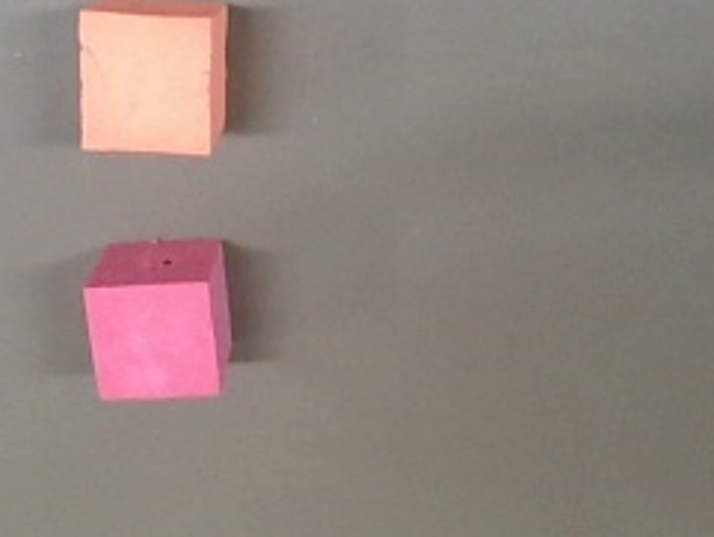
Query: Grasp planning: width of the orange block (cm)?
Result: approx. 6.3 cm
Query: Estimate the camera's range to the orange block. Give it in cm.
Result: approx. 50.2 cm
